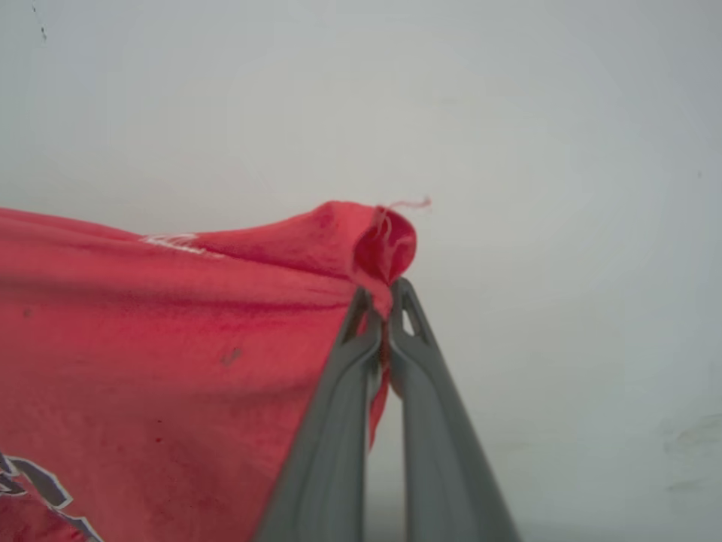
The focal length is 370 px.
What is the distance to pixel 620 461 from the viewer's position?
0.419m

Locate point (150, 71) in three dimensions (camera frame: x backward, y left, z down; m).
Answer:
(-0.324, 0.184, -0.174)

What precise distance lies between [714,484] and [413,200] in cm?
52.2

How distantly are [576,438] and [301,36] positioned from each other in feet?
1.705

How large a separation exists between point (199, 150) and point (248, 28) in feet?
0.404

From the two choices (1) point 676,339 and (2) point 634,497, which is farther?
(2) point 634,497

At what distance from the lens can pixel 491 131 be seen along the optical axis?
13.04 inches

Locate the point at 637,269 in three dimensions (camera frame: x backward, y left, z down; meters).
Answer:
(-0.319, -0.254, -0.001)

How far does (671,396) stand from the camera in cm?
36.9

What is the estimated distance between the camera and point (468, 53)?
327mm

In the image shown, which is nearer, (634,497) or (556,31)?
(556,31)

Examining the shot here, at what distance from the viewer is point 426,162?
0.319m

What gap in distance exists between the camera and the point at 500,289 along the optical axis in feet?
1.142

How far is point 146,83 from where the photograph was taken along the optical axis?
0.325 m

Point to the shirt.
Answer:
[128, 339]

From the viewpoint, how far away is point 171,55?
32.8 centimetres

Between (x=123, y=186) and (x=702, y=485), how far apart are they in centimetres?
74.0

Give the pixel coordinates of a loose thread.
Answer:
[410,204]
